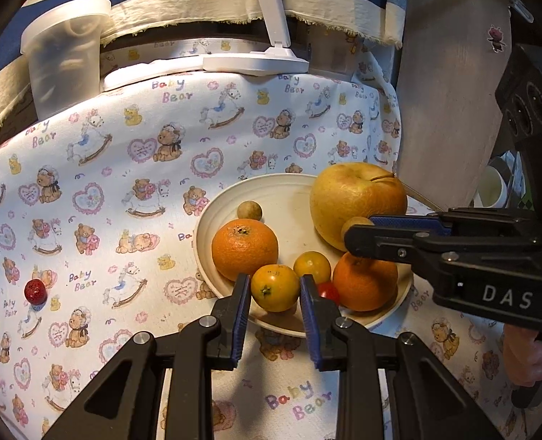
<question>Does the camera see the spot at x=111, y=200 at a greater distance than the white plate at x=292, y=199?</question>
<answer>no</answer>
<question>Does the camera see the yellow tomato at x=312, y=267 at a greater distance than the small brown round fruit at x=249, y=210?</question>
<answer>no</answer>
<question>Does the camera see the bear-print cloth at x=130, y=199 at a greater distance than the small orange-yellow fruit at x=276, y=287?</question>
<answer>yes</answer>
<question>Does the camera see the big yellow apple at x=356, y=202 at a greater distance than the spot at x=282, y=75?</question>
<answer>no</answer>
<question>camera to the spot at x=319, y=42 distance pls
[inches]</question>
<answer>9.3 inches</answer>
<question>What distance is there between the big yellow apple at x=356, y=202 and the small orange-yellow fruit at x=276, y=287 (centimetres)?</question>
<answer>8.7 centimetres</answer>
